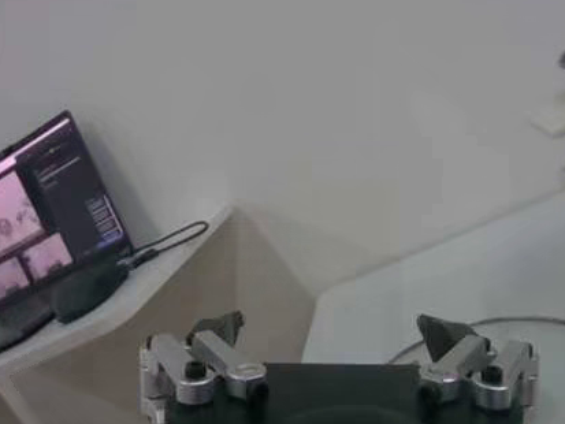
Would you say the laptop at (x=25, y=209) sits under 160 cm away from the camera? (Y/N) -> Y
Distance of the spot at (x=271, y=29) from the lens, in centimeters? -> 64.3 cm from the camera.
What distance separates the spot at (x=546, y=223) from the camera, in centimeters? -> Approximately 56.6 cm.
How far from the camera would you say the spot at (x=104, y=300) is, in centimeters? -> About 51.4 cm from the camera.
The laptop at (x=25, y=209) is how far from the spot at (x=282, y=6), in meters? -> Around 0.549 m, point to point.
